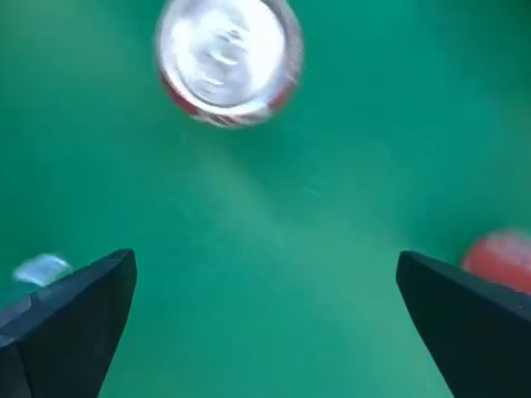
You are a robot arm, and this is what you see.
If the end effector travels 10 centimeters straight along where it's pointed, does it stop short of the red cola can at 511,250? (yes/no)
Yes
quick check: the red cola can at 511,250 left or right of the tool tip
That's right.
